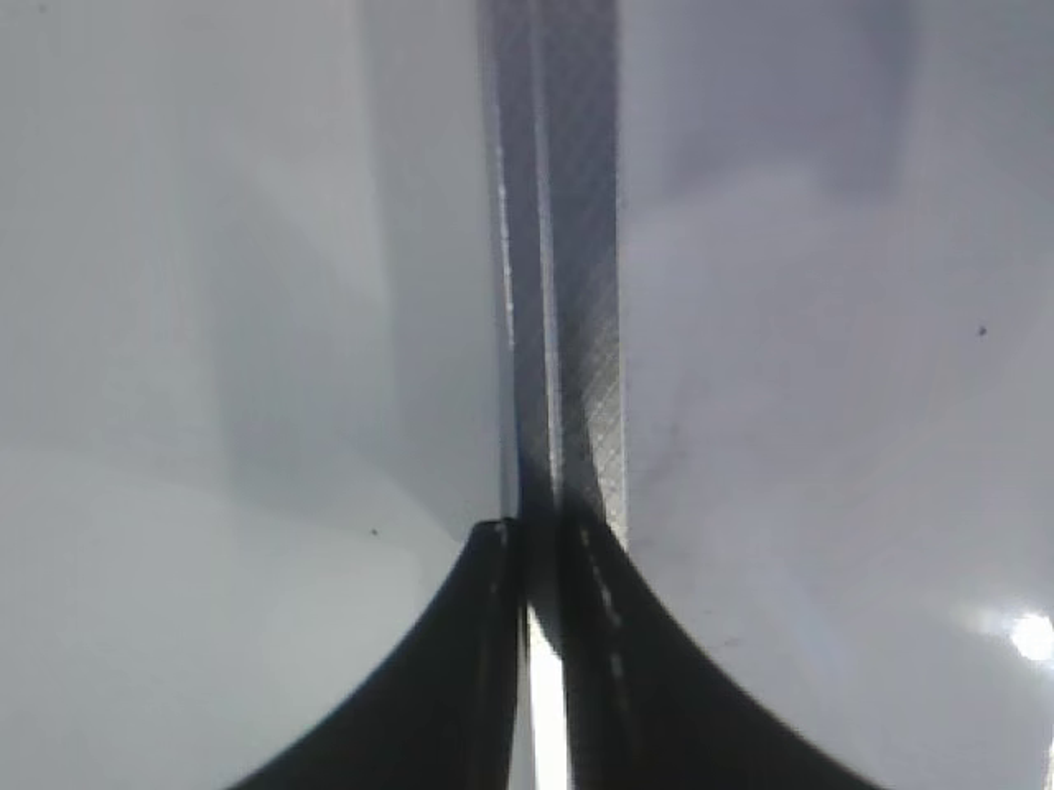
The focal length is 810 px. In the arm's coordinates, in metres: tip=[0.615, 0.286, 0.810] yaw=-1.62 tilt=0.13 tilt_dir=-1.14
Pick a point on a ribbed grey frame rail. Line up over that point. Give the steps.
Ribbed grey frame rail: pixel (577, 329)
Spot straight below the gripper: (534, 547)
Gap right in the image: about 0.006 m
Gap up in the image: about 0.036 m
Image right, in the arm's axes = (cos(yaw), sin(yaw)) = (cos(-1.62), sin(-1.62)) = (-0.049, -0.999)
Image up, in the arm's axes = (-sin(yaw), cos(yaw)) = (0.999, -0.049)
Move = gap right * image right + gap up * image up = 0.006 * (-0.049, -0.999) + 0.036 * (0.999, -0.049) = (0.036, -0.008) m
Target = tip + move = (0.615, 0.286) + (0.036, -0.008) = (0.651, 0.278) m
Length of the move = sqrt(0.036^2 + (-0.008)^2) = 0.037 m
Lined up before the move (within 0.02 m)? 0.037 >= 0.02, so no
